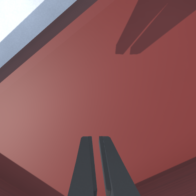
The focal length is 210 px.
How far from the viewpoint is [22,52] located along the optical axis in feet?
0.36

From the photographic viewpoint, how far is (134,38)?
0.12m

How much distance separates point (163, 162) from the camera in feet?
0.61

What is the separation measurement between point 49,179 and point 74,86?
99mm

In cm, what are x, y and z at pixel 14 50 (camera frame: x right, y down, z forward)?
(-4.9, -2.8, 12.3)

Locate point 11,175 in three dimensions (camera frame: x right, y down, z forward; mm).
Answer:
(-75, 67, 181)

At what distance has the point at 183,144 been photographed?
0.17 meters

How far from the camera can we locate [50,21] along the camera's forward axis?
115 millimetres

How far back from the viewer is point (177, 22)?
0.393 ft

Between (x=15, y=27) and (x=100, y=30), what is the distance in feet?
0.15

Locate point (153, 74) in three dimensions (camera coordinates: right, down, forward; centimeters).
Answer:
(3.4, -1.5, 13.6)

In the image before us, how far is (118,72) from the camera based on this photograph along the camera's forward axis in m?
0.13

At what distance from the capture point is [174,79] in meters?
0.14

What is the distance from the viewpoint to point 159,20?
118 mm
